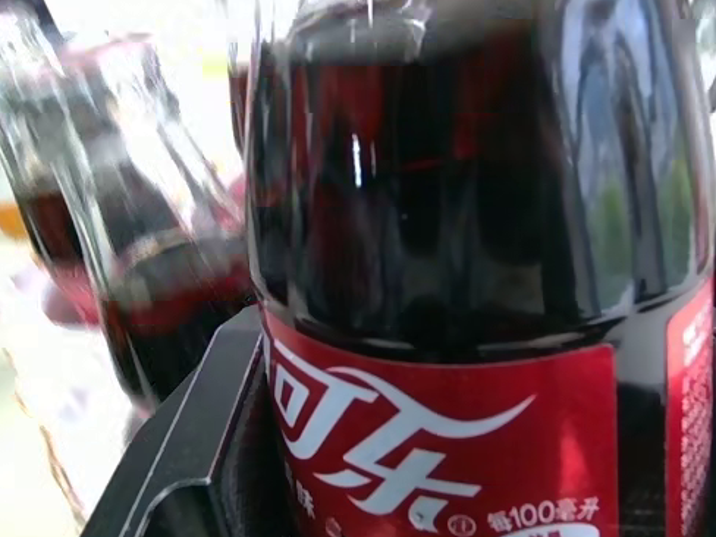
Operator: How much distance separates the camera from the spot at pixel x=338, y=389?
Robot: 5.7 cm
Operator: How far away does the spot at pixel x=280, y=354 sit from the point where this was shot?
Robot: 6.2 cm
Operator: Measure the spot at pixel x=280, y=354 to the spot at pixel x=338, y=389, straight line.
Robot: 0.8 cm
